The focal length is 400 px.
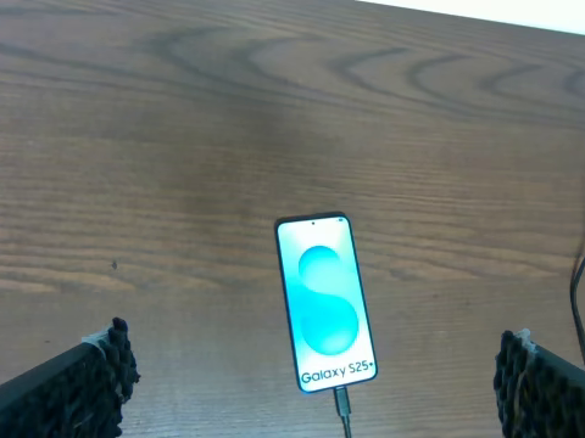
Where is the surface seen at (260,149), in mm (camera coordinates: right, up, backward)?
(-32, 72, -409)

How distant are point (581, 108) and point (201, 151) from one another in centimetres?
49.8

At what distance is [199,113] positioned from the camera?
40.8 centimetres

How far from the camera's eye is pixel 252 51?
44.0cm

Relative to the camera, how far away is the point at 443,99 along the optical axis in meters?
0.47

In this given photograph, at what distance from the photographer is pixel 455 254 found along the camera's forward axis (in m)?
0.41

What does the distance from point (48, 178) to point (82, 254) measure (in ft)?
0.26

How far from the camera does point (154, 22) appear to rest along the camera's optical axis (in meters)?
0.43

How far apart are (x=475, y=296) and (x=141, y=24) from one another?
0.45m

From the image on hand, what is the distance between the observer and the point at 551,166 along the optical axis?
1.539 ft

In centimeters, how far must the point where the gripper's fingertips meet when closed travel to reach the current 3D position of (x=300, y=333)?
27.1

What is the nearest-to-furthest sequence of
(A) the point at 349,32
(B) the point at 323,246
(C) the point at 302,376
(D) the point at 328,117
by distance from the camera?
1. (C) the point at 302,376
2. (B) the point at 323,246
3. (D) the point at 328,117
4. (A) the point at 349,32

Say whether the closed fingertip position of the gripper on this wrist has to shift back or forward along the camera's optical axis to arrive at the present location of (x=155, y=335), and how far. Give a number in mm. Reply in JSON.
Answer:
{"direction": "forward", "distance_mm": 249}

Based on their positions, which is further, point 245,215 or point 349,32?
point 349,32

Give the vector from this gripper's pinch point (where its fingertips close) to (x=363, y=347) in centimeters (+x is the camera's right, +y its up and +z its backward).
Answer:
(6.1, -8.5, -26.6)

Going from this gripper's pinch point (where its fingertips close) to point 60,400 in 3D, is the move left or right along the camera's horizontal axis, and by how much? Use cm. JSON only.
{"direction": "left", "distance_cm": 4.9}

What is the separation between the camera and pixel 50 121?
1.252 ft

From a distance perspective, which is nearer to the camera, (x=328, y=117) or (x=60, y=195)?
(x=60, y=195)

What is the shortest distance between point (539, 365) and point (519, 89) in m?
0.52

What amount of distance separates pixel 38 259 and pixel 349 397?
294 millimetres

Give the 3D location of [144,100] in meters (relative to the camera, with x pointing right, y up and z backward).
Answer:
(-0.146, 0.118, -0.402)

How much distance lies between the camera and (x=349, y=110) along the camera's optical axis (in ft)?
1.45

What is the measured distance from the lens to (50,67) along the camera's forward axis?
0.40 metres

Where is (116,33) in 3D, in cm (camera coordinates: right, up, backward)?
(-18.0, 19.1, -41.8)

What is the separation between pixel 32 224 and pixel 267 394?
25.1 cm

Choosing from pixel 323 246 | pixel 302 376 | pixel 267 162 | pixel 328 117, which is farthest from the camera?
pixel 328 117

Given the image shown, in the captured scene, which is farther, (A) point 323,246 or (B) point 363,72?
(B) point 363,72
